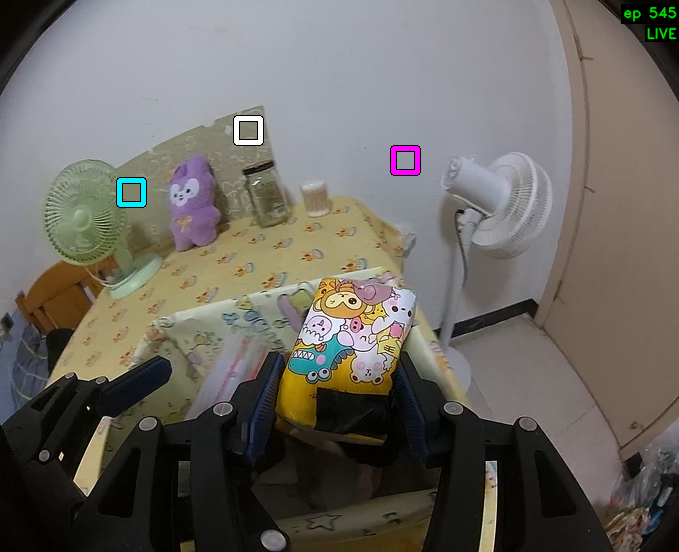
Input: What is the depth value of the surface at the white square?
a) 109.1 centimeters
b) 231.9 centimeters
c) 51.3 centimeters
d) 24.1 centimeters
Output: c)
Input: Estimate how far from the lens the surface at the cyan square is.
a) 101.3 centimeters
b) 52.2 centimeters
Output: b)
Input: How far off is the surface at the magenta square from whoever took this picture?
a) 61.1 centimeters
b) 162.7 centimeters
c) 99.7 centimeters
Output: a)
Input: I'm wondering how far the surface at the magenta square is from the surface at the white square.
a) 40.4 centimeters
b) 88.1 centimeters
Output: a)
